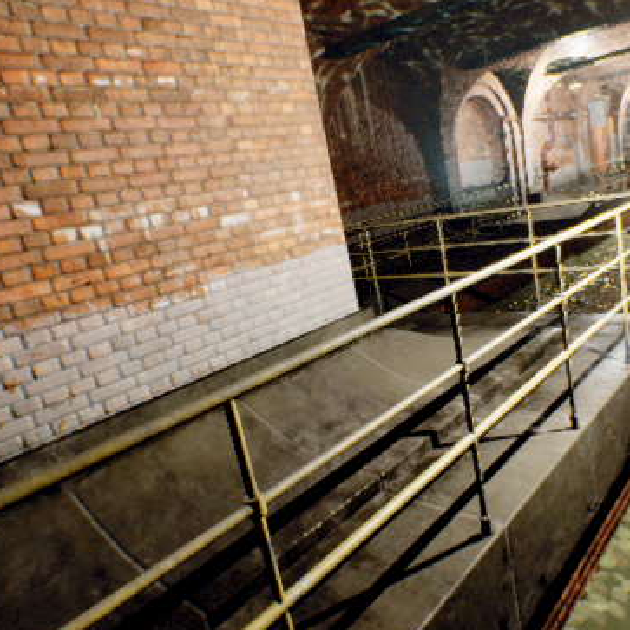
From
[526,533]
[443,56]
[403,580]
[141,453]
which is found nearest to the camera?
[403,580]

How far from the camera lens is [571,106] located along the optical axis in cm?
2073

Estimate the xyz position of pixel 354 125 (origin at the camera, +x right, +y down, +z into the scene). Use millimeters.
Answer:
(986, -4298, 12625)

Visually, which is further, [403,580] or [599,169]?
[599,169]

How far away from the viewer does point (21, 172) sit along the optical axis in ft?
11.4

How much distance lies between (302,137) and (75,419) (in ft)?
9.38

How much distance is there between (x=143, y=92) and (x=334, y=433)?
2.68 m

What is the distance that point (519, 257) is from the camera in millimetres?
2959

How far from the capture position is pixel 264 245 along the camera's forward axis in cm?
465

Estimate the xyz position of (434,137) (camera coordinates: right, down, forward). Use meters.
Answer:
(3.31, -4.78, 14.69)

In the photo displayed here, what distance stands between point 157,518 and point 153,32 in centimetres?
317

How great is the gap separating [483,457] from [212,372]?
6.83ft

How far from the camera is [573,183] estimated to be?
21.2 metres

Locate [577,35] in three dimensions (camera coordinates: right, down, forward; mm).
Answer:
(5833, -6193, 11589)

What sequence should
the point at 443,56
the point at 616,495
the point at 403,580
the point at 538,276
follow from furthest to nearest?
the point at 538,276
the point at 443,56
the point at 616,495
the point at 403,580

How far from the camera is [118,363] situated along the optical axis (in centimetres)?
386

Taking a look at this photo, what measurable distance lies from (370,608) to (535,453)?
5.03 ft

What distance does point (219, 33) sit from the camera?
4352 mm

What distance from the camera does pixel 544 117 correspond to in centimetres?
1901

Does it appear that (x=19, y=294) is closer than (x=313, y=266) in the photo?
Yes

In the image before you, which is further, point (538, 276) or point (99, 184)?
point (538, 276)

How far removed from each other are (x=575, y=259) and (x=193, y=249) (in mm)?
15220

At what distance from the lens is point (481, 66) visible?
13524mm
